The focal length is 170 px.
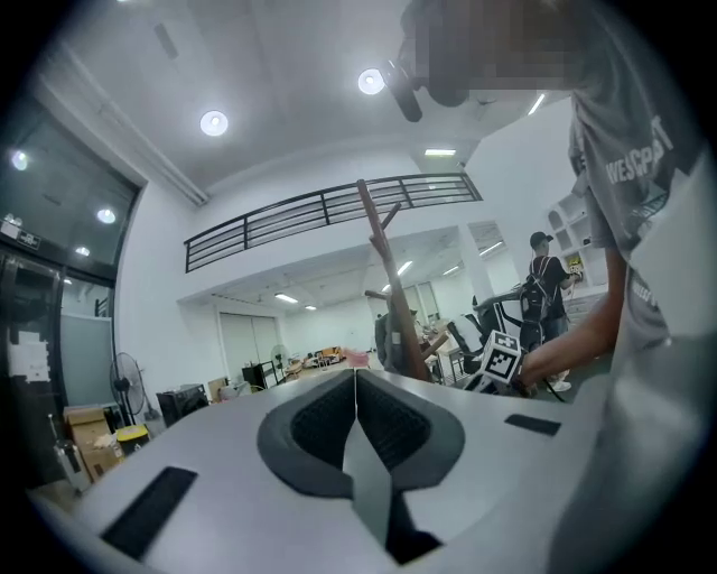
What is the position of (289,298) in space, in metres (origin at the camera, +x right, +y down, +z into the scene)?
(-1.595, 0.276, 3.899)

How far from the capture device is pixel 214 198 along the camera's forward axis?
2.830 meters

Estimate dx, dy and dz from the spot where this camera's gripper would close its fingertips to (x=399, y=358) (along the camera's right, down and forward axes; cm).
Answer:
(10.5, 13.3, 30.9)

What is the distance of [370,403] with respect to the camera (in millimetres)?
88

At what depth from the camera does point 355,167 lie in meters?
2.898

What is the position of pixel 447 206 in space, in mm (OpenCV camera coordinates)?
(1540, -1359, 2499)

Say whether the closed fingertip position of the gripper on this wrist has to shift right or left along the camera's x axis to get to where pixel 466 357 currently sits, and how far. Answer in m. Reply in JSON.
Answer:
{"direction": "right", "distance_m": 1.211}

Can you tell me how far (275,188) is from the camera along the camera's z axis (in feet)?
9.260

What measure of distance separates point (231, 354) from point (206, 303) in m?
1.394

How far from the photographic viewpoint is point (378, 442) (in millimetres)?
77

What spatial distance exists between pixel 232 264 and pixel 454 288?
6447mm

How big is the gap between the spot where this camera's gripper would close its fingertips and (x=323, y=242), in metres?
2.447

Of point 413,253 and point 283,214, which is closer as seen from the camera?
point 283,214

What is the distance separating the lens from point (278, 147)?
2.571m

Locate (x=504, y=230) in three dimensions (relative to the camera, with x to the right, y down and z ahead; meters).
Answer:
(2.554, -0.981, 2.283)

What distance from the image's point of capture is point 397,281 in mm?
449

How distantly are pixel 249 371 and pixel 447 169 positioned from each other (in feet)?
22.002

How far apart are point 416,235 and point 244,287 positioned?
11.499 feet

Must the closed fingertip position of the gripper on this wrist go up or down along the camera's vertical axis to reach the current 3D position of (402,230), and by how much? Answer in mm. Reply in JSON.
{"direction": "up", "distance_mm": 910}

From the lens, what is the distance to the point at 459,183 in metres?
2.783

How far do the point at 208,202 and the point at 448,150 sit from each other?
5703 mm

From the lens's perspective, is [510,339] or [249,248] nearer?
[510,339]

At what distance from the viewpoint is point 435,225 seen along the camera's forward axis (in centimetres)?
244.0

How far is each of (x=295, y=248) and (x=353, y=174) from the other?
1837 mm

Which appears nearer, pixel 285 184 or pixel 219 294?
pixel 285 184

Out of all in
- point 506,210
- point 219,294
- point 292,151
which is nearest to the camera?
point 506,210

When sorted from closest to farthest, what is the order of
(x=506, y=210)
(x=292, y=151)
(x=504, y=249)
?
(x=506, y=210) < (x=292, y=151) < (x=504, y=249)
